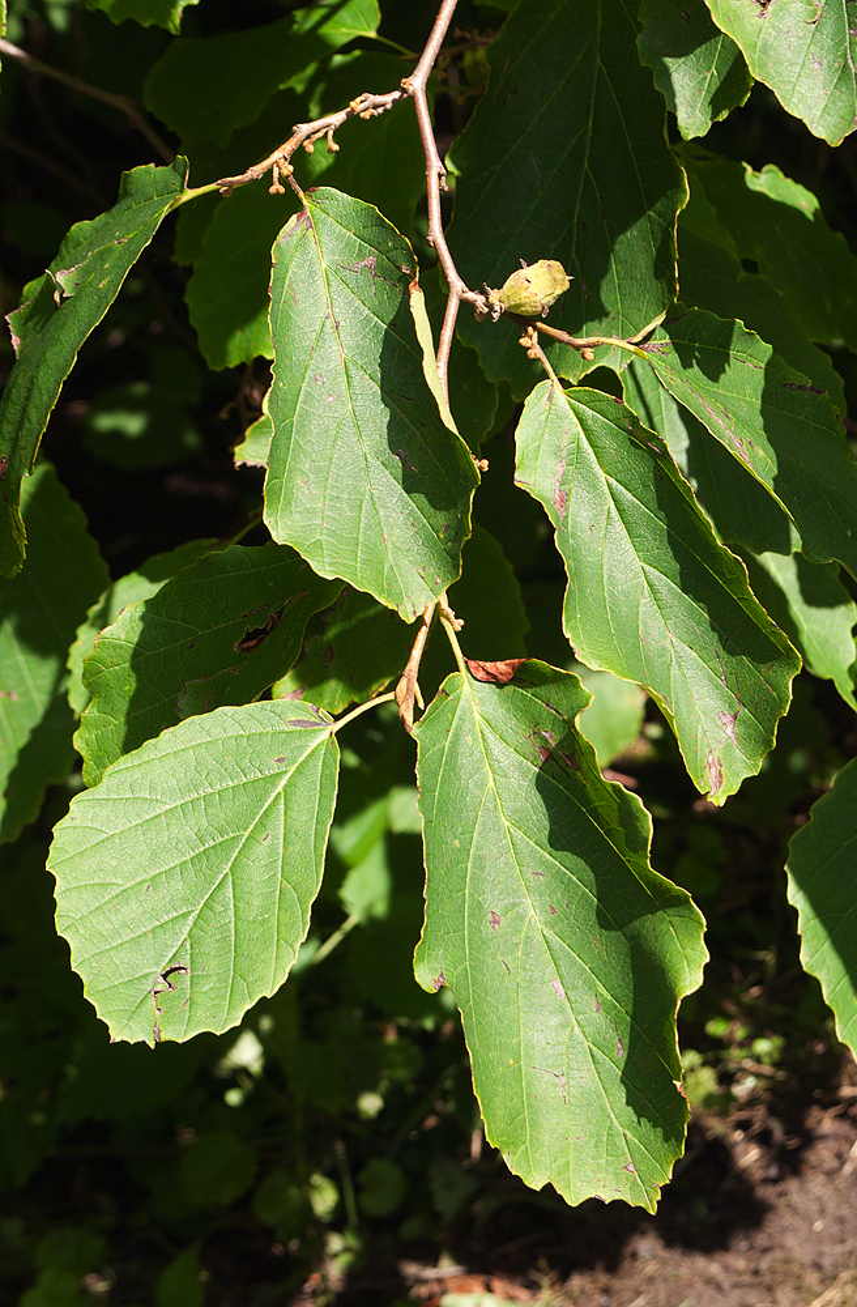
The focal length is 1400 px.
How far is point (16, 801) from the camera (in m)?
0.35
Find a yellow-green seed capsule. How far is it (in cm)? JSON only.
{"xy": [532, 288], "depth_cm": 25.6}
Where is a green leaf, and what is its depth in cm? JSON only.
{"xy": [551, 940], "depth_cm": 25.4}
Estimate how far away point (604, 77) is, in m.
0.28
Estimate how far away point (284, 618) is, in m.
0.28
